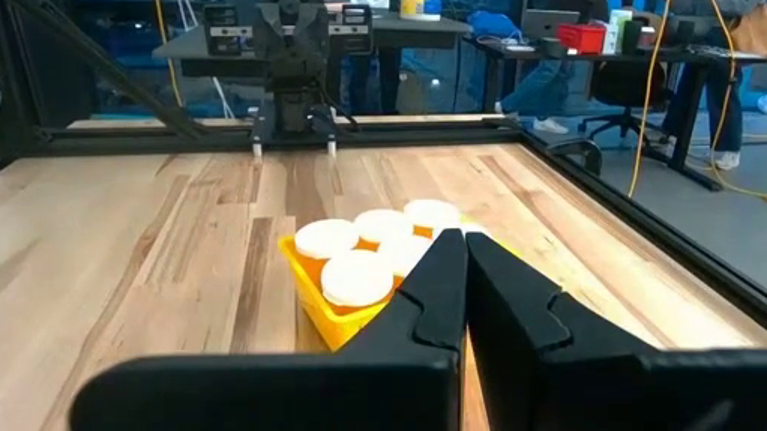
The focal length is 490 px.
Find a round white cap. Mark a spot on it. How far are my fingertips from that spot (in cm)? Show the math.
Where the fingertips would meet: pixel (472, 249), depth: about 10.9 cm
Round white cap: pixel (383, 224), depth: about 37.2 cm
Ahead = object depth - fingertip depth = 37.2 - 10.9 = 26.3 cm
Right of the fingertips: about -4.2 cm
Down from the fingertips: about 2.6 cm
Straight-line distance = sqrt(ahead^2 + right^2 + down^2) = sqrt(26.3^2 + (-4.2)^2 + 2.6^2) = 26.8 cm
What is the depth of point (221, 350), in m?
0.33
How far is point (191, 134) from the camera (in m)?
0.70
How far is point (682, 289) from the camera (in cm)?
43.5
